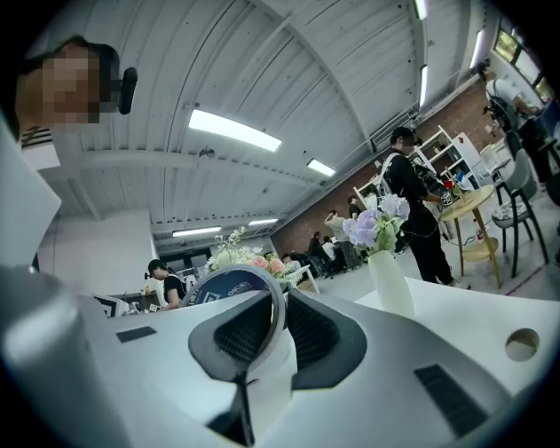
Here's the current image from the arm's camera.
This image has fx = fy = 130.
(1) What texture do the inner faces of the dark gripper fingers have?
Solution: They have a ridged, grid-like texture.
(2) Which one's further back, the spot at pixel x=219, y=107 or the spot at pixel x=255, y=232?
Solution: The spot at pixel x=255, y=232.
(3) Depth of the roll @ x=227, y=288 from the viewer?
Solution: Roughly 0.12m.
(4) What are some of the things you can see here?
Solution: Gripper, round ring-like roll, flowers, tables, chairs, people, ceiling lights
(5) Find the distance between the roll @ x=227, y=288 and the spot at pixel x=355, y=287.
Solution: Roughly 2.75m.
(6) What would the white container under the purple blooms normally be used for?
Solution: Holding flowers
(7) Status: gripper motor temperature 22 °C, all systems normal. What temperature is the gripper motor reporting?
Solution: The gripper motor is reporting 22 °C.
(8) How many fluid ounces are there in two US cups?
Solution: 16 fluid ounces
